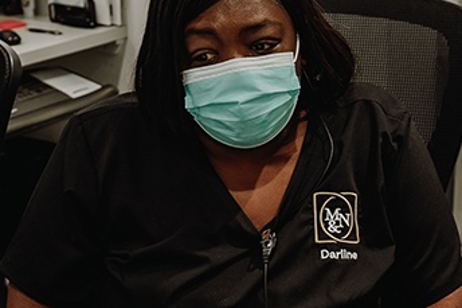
The camera depth at the woman wearing teal face mask at (x=234, y=280) is 2.0 m.
